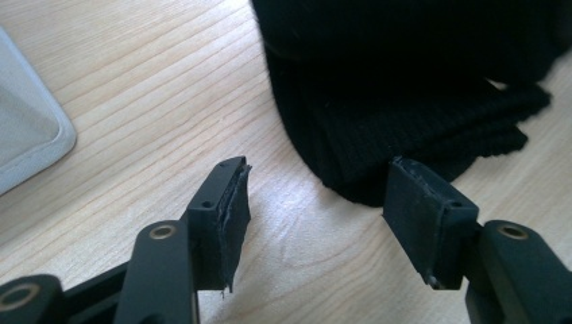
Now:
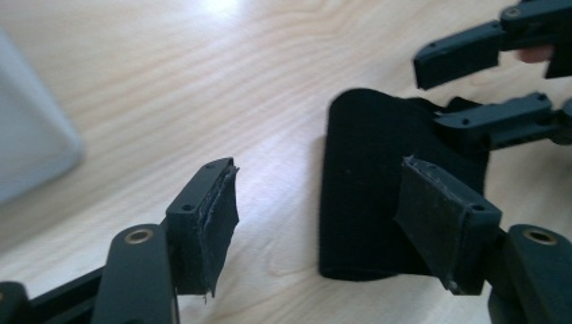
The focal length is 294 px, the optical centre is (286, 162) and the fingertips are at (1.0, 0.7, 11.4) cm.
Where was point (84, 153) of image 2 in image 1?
[75, 139]
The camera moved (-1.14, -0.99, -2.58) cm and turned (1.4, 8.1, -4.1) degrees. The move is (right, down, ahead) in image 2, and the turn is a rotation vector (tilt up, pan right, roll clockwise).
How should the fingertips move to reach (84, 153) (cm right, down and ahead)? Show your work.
Same point in image 1: (75, 139)
Lens distortion: small
With the camera's turn undone = (75, 139) rotated by (-1.4, -8.1, 4.1) degrees = (7, 125)
Parallax in x = 7 - 84 = -77 px
Pixels from centre = 7 - 286 = -279 px
Depth = (focal length · move right - pixels from centre · move ahead) / parallax = (294 · (-1.14) - (-279) · (-2.58)) / (-77) = (-335.16 - 719.82) / (-77) = -1054.98 / (-77) = 13.7 cm
Right of the camera = (x - centre x) · depth / focal length = (84 - 286) · 13.7 / 294 = -9.4 cm
Down from the camera = (y - centre y) · depth / focal length = (153 - 162) · 13.7 / 294 = -0.4 cm
From the fingertips = (right, down, depth) - fingertips = (-9.4, -0.4, 13.7) - (1.0, 0.7, 11.4) = (-10.4, -1.1, 2.3) cm
Between the fingers? no
